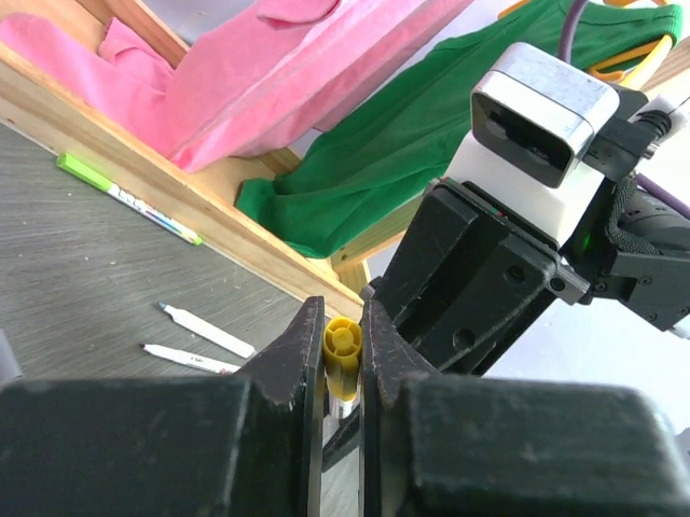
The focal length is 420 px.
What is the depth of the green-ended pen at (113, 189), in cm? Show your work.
Physical size ~ 14.0 cm
Edges: (58, 157), (200, 240)
Size in the image = sqrt((200 - 58)**2 + (240 - 157)**2) = 164 px
Distance from the camera = focal length * physical size / size in the image = 420 * 14.0 / 164 = 35.9 cm
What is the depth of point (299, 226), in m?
0.52
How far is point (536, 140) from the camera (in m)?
0.15
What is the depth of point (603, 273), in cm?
23.1
